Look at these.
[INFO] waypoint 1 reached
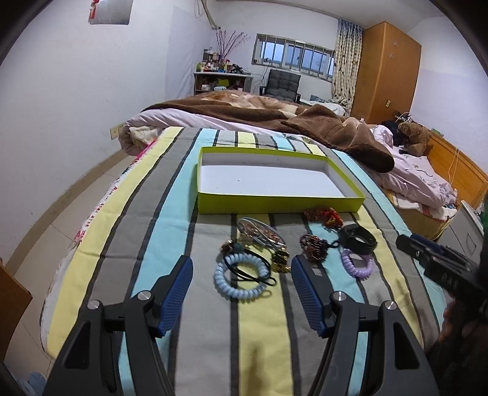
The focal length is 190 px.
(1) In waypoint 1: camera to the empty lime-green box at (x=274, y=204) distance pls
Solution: roughly 249 mm
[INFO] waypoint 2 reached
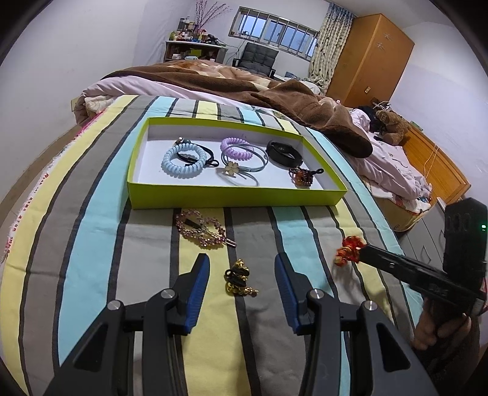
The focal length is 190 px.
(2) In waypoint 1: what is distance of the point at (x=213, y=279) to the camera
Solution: roughly 176 mm
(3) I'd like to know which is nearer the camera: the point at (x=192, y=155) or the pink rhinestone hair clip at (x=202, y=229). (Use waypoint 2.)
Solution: the pink rhinestone hair clip at (x=202, y=229)
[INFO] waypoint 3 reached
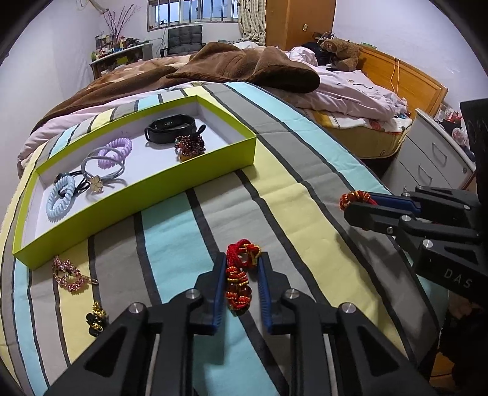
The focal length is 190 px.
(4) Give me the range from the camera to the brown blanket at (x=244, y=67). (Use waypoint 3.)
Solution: roughly 493 mm
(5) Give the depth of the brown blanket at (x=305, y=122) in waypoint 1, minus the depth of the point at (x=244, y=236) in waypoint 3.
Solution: 623 mm
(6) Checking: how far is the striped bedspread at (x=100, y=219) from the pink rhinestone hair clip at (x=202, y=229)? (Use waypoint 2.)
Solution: roughly 102 mm
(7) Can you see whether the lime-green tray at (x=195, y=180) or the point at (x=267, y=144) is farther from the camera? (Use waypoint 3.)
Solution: the point at (x=267, y=144)
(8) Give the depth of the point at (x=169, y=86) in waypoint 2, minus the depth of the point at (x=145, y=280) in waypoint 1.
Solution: 350 mm
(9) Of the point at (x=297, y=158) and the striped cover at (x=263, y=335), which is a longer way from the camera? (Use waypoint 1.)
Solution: the point at (x=297, y=158)
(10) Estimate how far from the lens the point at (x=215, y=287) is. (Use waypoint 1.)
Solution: roughly 169 mm
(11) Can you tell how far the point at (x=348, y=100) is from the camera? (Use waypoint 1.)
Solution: roughly 1925 mm
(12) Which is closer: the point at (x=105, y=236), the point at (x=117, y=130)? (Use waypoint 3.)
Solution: the point at (x=105, y=236)
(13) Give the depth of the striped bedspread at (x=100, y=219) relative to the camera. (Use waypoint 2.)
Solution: roughly 142 mm
